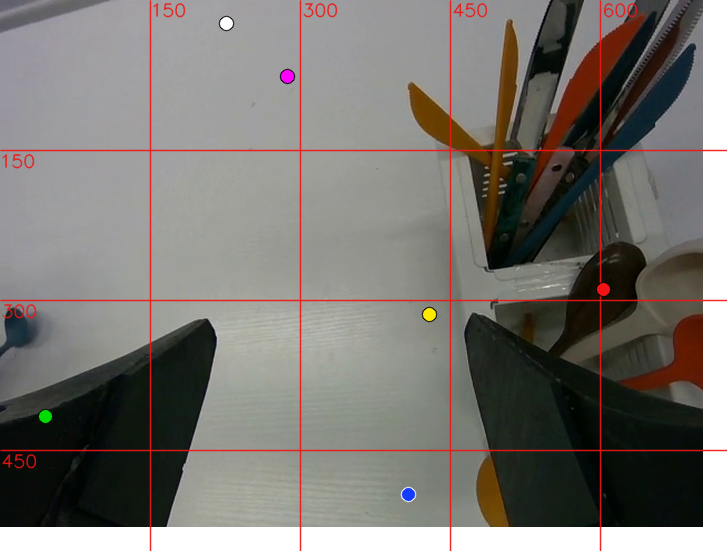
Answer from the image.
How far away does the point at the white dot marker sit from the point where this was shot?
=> 48.4 cm
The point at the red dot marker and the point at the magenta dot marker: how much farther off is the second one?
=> 23.6 cm
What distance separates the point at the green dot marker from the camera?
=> 6.9 cm
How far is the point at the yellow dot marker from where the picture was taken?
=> 36.8 cm
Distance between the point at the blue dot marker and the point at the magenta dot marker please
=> 40.5 cm
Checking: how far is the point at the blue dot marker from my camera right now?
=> 34.4 cm
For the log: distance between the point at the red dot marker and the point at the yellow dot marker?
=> 16.8 cm
